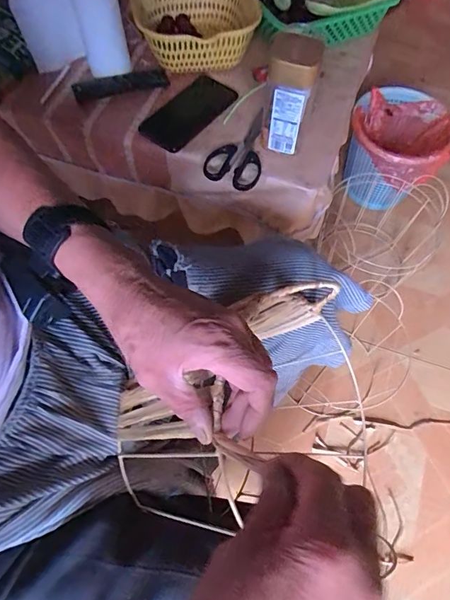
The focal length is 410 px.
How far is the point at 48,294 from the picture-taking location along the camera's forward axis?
1.082 ft

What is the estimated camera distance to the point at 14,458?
1.166 ft

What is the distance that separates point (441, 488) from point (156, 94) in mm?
911

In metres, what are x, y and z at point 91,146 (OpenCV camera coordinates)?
(-0.209, -0.240, 0.665)

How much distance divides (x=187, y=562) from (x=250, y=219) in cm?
50.4

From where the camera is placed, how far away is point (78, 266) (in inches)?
12.28

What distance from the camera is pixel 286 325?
1.575 ft

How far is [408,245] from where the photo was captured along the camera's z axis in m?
1.07

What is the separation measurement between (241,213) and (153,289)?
41.2 cm

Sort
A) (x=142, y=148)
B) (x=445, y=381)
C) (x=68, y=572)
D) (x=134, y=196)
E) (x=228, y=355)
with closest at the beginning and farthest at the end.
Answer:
1. (x=228, y=355)
2. (x=68, y=572)
3. (x=142, y=148)
4. (x=134, y=196)
5. (x=445, y=381)

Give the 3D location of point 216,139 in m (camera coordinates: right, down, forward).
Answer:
(-0.011, -0.243, 0.631)

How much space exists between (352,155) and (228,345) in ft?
2.83

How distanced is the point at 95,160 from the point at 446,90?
116.9cm

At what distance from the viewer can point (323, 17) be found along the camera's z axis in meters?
0.69

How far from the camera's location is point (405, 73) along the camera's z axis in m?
1.41

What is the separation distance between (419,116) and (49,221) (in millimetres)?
1020

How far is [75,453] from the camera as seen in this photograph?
0.39 m

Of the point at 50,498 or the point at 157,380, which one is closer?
the point at 157,380

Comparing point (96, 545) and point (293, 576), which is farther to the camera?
point (96, 545)

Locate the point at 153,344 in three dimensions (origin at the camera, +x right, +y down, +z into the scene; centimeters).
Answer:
(-4.7, 3.1, 27.4)

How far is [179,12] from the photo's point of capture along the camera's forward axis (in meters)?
0.74

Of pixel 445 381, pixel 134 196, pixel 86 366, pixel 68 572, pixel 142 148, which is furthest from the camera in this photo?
pixel 445 381
